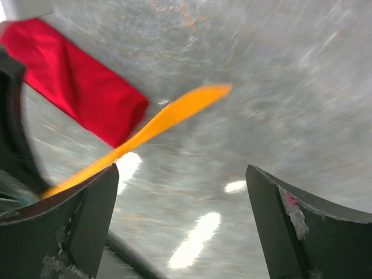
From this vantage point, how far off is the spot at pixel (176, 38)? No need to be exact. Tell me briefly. Around 30 centimetres.
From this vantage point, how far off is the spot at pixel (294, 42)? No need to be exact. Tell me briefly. Around 28 centimetres.
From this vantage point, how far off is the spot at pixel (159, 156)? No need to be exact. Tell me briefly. Around 31 centimetres.
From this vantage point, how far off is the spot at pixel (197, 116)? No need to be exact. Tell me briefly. Around 30 centimetres.
